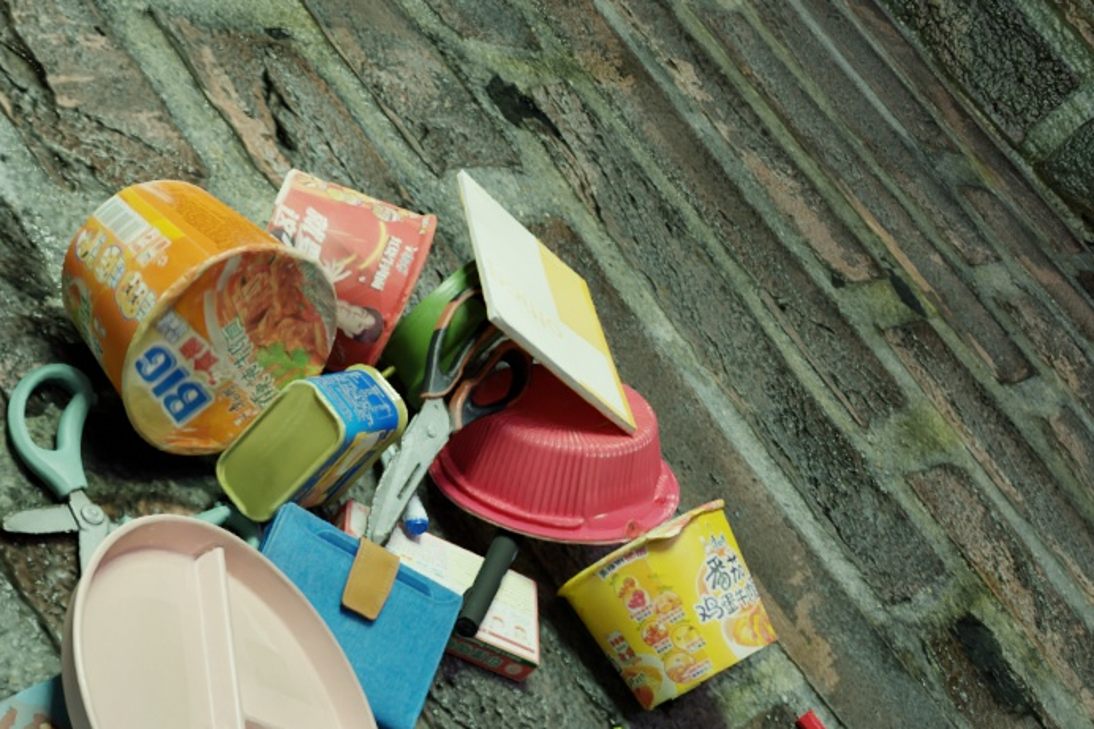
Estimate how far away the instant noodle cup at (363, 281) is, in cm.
103.3
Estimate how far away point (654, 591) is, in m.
0.994
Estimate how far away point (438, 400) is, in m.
0.973
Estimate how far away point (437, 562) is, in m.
0.969
